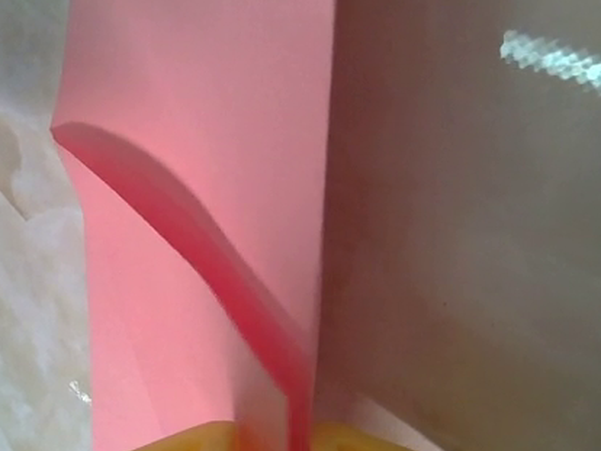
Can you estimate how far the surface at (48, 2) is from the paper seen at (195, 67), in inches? That's roughly 2.1 inches.
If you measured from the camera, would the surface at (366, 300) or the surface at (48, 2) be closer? That's the surface at (366, 300).
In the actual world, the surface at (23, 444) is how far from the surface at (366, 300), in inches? It's about 6.5 inches.
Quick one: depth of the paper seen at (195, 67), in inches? Depth: 4.1 inches.
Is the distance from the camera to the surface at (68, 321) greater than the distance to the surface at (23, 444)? no
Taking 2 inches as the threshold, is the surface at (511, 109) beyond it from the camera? yes
